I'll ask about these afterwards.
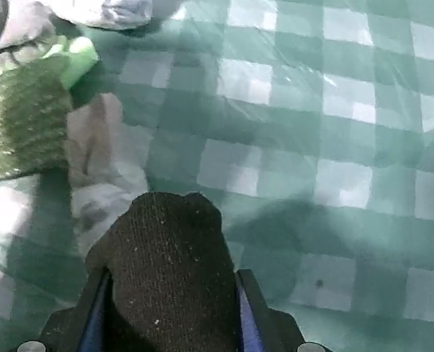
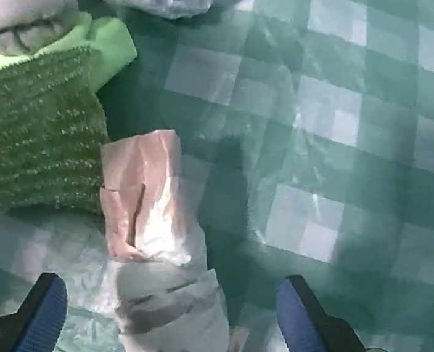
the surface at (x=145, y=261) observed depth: 0.137 metres.
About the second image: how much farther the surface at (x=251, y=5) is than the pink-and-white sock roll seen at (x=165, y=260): 0.066 metres.
